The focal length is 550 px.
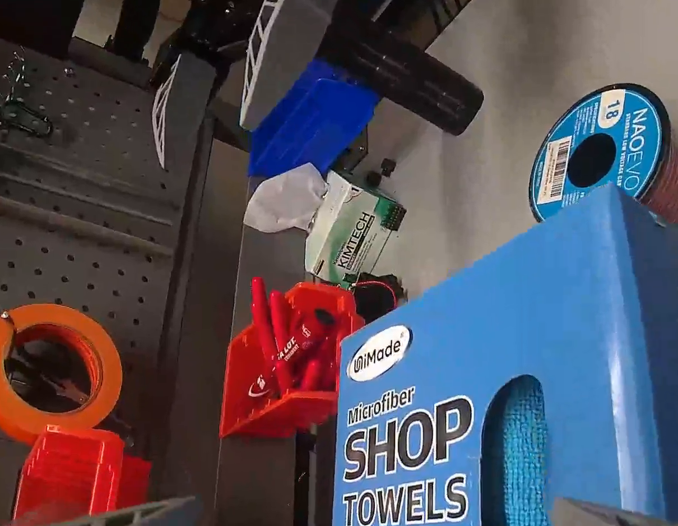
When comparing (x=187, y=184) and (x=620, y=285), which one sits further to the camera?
(x=187, y=184)

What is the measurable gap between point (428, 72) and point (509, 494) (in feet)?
1.561

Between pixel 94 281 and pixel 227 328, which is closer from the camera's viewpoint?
pixel 94 281

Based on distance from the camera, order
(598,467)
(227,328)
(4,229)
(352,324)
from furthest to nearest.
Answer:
1. (227,328)
2. (4,229)
3. (352,324)
4. (598,467)

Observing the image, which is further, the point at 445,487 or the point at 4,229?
the point at 4,229

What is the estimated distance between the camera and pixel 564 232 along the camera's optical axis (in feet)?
0.625

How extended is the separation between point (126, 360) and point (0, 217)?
0.189 m

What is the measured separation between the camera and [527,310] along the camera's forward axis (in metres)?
0.193

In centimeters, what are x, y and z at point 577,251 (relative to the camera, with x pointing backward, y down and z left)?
(-18.2, -0.5, -8.1)

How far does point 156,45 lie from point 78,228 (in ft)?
1.588

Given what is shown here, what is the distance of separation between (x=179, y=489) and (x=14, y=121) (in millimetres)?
422

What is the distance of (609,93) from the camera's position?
0.326m

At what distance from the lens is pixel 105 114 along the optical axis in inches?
26.01

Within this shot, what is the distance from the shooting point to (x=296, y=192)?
26.69 inches

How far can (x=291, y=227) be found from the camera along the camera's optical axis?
68.1cm

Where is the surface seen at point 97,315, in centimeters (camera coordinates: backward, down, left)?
(-53.6, 4.8, 24.0)

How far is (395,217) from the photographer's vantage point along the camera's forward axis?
659 mm

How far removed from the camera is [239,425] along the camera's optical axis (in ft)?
1.587

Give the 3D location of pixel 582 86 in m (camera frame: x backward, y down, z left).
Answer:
(-0.468, -0.157, -0.208)

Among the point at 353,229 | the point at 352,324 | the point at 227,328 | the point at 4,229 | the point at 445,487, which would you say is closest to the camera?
the point at 445,487

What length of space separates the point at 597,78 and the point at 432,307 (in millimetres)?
328

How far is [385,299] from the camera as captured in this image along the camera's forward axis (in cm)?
58.6

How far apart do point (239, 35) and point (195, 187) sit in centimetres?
35.7
